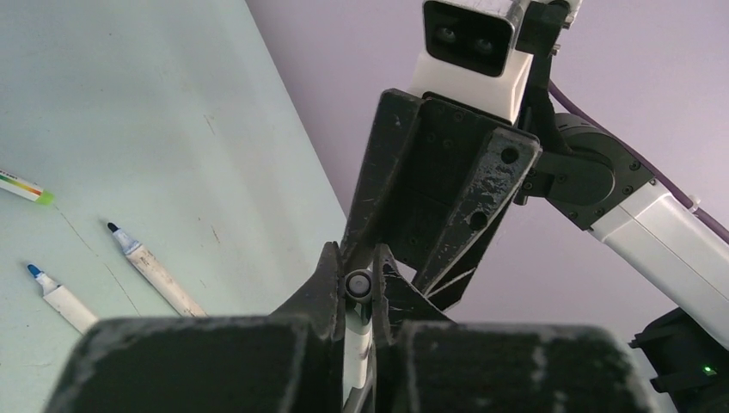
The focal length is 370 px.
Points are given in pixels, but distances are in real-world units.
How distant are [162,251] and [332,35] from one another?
495mm

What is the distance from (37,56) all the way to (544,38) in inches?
14.02

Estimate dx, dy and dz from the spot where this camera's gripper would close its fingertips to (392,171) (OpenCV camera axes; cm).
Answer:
(1.5, -3.5, 3.5)

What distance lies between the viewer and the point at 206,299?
0.34 metres

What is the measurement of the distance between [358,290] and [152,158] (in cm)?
31.1

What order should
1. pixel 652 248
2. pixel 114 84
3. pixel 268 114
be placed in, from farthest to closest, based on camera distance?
1. pixel 268 114
2. pixel 114 84
3. pixel 652 248

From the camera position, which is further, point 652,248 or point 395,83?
point 395,83

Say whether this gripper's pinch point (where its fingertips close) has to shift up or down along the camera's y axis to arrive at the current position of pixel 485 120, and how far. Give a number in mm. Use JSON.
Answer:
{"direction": "up", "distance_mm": 60}

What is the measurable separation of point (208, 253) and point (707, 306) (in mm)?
425

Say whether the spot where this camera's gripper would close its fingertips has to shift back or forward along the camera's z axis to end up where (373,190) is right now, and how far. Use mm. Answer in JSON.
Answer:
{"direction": "forward", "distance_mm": 36}

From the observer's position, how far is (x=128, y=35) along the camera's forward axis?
1.217ft

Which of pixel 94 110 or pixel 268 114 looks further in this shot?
pixel 268 114

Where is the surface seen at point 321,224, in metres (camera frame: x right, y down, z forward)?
(-0.074, 0.028, 0.593)

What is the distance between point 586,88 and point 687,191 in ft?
0.75

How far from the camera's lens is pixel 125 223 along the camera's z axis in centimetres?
29.7

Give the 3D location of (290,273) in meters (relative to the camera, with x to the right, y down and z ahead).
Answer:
(-0.099, 0.084, 0.472)

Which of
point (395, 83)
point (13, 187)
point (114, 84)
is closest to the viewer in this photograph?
point (13, 187)

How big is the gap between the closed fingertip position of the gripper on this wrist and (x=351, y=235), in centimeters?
2.9

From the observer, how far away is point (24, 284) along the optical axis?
8.89 inches

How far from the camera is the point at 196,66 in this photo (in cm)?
45.0

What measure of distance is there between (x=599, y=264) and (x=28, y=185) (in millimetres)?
751

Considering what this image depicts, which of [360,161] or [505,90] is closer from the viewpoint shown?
[505,90]

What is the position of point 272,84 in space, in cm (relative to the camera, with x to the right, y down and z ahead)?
(-15.8, -20.3, 61.2)

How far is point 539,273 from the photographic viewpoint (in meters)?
0.67

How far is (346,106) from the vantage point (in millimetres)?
682

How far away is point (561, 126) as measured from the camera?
0.875ft

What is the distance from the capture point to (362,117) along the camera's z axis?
0.68 meters
